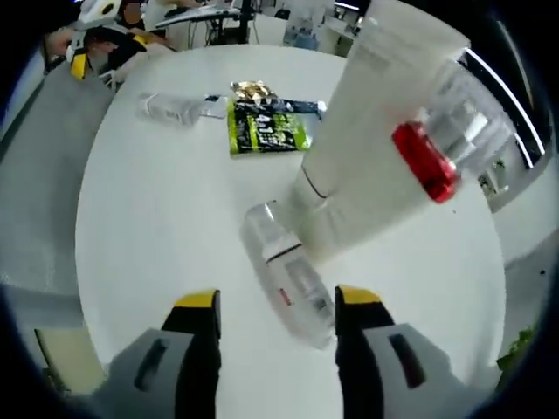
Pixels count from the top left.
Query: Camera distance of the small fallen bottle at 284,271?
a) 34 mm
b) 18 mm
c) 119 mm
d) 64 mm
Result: c
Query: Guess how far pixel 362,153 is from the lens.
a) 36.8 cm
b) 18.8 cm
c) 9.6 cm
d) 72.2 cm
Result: c
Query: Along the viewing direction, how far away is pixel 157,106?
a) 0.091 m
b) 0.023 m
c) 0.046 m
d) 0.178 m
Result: d
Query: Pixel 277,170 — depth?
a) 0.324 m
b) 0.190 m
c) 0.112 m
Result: b
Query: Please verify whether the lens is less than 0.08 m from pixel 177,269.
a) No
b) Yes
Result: a
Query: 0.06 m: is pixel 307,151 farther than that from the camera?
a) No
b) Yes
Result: b
